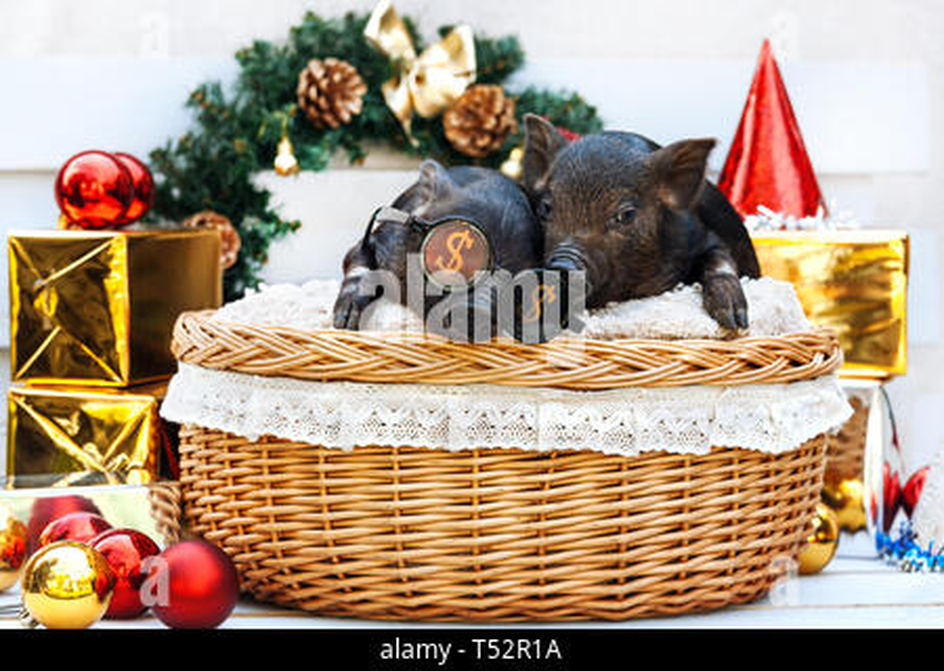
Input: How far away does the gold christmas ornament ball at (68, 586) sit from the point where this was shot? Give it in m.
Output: 1.14 m.
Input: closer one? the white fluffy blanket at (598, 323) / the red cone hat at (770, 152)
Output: The white fluffy blanket.
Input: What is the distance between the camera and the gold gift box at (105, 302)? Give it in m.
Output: 1.46 m.
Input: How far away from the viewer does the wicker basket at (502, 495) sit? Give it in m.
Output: 1.16 m.
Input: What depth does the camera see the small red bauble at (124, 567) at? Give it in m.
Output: 1.21 m.
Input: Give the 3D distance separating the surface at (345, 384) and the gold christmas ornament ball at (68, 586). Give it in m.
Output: 0.22 m.
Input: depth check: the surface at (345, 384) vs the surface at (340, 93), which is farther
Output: The surface at (340, 93).
